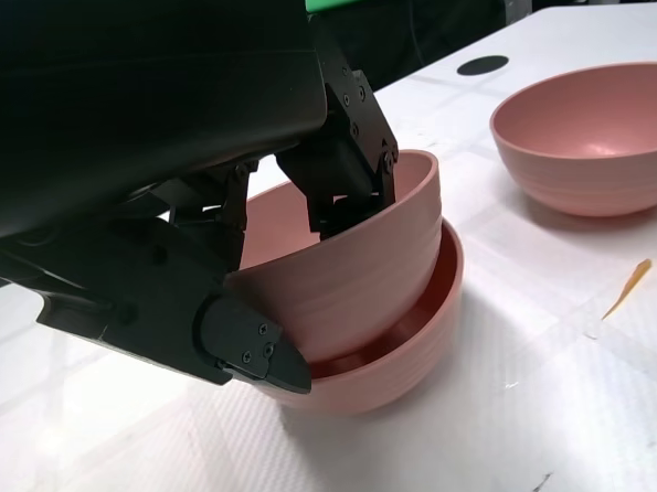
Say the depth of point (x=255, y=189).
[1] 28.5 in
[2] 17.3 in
2
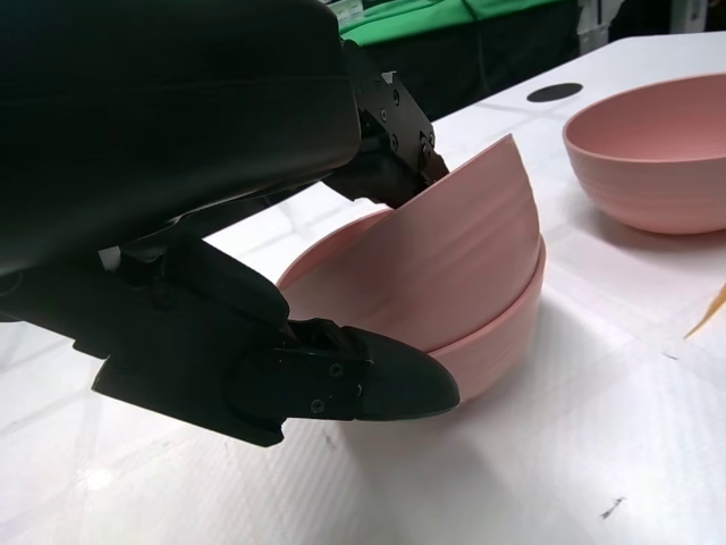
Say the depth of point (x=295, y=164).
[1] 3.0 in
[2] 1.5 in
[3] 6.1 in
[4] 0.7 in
1
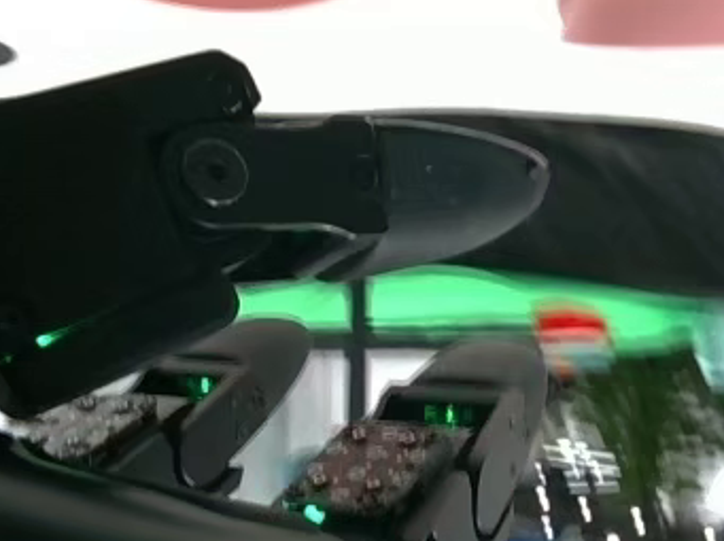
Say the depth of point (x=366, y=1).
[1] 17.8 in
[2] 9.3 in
1
